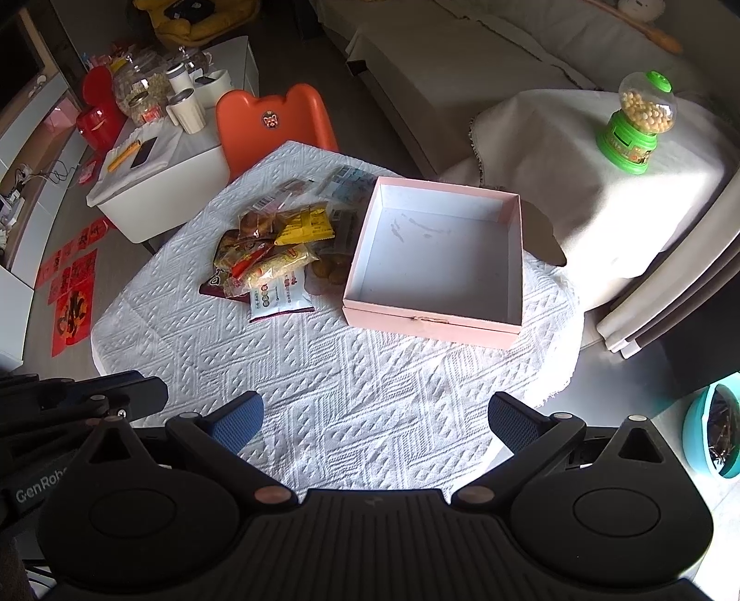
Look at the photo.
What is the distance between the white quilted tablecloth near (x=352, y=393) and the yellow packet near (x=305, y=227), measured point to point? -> 22.8 cm
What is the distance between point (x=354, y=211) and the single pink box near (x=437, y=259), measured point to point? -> 14.7 cm
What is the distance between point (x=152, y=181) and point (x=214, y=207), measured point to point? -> 51.8 cm
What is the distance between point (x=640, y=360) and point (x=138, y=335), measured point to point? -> 131.5 cm
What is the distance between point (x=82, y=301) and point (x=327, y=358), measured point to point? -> 144.6 cm
